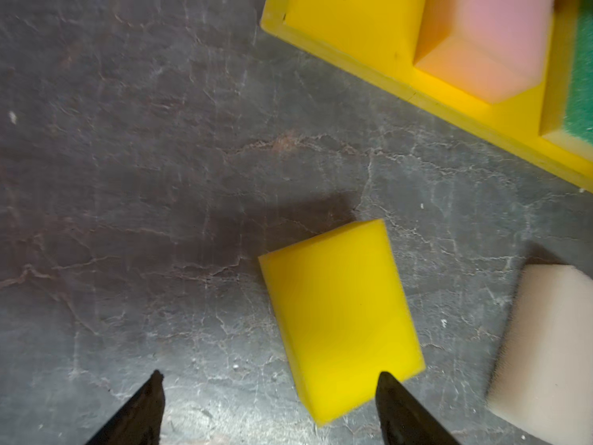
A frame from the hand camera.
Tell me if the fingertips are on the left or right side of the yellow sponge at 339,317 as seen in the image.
left

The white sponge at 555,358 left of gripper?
No.

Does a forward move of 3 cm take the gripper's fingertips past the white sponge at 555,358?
No.

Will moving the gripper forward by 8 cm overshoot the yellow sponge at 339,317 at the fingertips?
Yes.

